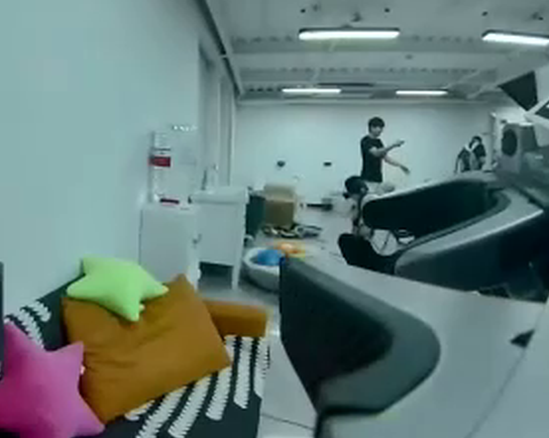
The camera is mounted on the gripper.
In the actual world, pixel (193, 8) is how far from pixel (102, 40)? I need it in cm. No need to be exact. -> 190 centimetres
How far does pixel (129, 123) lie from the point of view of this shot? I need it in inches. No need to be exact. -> 52 inches
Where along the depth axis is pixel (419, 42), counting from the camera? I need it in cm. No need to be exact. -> 414 centimetres
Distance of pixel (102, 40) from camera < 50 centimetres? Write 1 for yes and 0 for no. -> 0
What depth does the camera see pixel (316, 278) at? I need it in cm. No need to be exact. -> 8 centimetres
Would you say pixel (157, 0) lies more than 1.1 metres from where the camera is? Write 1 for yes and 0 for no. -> 1
